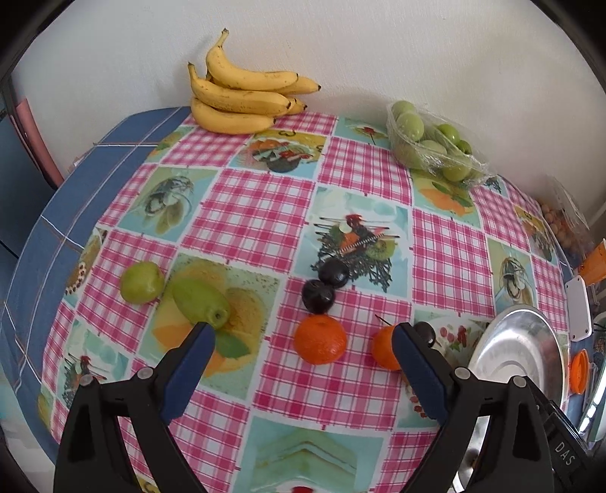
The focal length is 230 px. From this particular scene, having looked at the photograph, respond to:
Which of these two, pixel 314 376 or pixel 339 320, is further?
pixel 339 320

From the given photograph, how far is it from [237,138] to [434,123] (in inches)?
12.54

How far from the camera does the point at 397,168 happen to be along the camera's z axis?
30.5 cm

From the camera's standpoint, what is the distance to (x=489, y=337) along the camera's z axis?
0.17 metres

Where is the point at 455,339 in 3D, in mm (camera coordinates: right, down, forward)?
(156, 80, 190)

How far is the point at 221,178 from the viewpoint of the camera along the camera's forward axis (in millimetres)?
274

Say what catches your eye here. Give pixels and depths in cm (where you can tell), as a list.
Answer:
- orange [320, 344]: 15.9 cm
- dark plum [425, 332]

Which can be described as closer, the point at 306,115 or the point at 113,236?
the point at 113,236

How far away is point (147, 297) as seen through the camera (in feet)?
0.59

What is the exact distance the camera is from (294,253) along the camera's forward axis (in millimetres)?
229

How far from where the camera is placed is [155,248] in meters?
0.23

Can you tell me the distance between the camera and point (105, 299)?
192mm

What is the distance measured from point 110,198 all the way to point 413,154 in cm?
45.7

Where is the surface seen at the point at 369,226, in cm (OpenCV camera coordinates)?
(7.4, -3.8, 24.9)

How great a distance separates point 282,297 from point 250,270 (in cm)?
4.1

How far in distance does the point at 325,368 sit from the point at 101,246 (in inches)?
12.13

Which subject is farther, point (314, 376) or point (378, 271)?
point (378, 271)

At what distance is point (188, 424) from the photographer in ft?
0.48
